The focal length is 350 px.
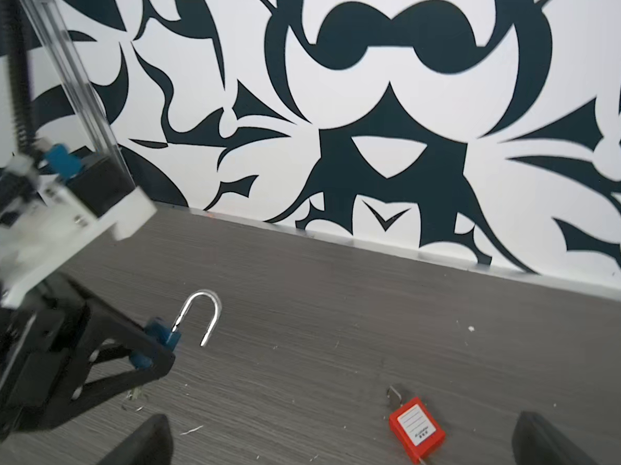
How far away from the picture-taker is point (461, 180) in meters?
0.51

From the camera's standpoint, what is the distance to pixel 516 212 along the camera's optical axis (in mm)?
496

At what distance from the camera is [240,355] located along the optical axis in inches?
18.60

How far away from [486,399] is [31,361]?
0.41 metres

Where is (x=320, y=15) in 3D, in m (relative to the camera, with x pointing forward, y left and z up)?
(0.472, -0.016, 0.274)

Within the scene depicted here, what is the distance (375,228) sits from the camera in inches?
24.60

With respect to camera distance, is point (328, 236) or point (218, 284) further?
point (328, 236)

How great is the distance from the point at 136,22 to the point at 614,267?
32.49 inches

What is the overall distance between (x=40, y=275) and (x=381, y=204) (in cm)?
47.0

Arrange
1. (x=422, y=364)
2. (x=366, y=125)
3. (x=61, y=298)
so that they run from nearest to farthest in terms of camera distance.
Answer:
(x=61, y=298), (x=422, y=364), (x=366, y=125)

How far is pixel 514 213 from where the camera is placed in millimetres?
499

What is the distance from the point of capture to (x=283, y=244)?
0.63 m

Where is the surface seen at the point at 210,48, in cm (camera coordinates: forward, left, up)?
(57.0, 15.4, 27.1)

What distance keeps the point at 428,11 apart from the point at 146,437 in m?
0.48

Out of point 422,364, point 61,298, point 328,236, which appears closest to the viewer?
point 61,298

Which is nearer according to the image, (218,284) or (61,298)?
(61,298)

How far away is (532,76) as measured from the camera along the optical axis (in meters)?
0.40

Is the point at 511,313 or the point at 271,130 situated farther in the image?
the point at 271,130

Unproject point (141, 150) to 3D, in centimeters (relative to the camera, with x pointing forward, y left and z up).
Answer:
(77.4, 34.8, 16.1)

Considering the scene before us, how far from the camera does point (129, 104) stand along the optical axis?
2.347ft

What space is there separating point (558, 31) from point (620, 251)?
30.5cm

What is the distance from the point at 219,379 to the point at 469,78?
477mm

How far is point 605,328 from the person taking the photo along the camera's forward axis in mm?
423
